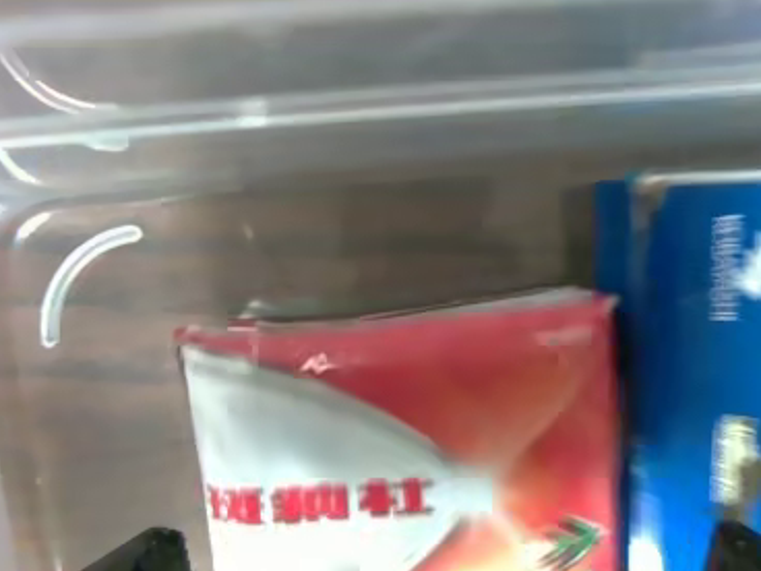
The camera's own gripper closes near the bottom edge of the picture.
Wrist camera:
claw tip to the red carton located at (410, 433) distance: 2 cm.
